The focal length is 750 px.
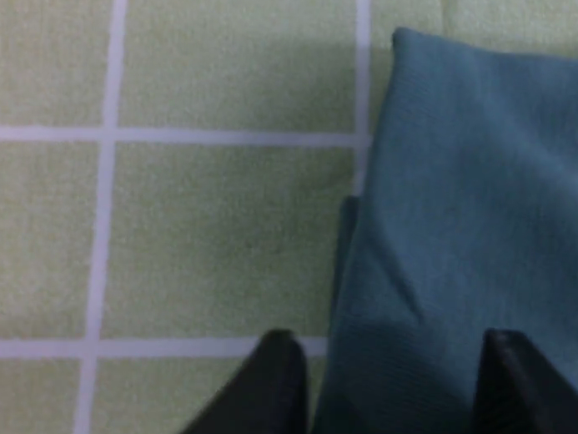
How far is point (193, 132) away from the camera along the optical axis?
0.146 meters

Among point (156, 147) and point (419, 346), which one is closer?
point (419, 346)

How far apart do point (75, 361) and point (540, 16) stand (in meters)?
0.110

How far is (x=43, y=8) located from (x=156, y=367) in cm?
7.3

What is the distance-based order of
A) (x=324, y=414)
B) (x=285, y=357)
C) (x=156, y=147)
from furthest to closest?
1. (x=156, y=147)
2. (x=324, y=414)
3. (x=285, y=357)

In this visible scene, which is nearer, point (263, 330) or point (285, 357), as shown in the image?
point (285, 357)

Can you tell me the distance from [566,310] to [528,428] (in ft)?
0.157

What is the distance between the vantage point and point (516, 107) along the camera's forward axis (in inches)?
5.30

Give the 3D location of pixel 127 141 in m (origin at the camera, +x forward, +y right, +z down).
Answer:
(0.146, -0.030, -0.014)

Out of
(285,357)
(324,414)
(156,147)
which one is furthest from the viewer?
(156,147)

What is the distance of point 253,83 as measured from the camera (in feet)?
0.483

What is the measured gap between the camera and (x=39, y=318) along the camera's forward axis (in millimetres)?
141

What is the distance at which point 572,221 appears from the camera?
0.418ft

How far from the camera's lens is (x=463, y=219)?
13.0 centimetres

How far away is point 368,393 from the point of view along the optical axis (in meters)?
0.125

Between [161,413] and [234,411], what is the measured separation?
0.050 metres

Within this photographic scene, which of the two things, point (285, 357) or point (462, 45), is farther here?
point (462, 45)

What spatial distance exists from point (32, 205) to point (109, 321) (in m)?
0.026

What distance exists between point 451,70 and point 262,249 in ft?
0.157

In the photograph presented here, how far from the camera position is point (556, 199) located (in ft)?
0.421

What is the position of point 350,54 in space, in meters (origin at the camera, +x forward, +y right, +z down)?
(0.147, 0.012, -0.032)

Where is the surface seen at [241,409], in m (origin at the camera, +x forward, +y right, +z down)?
(0.091, -0.005, 0.023)

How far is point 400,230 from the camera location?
0.418ft
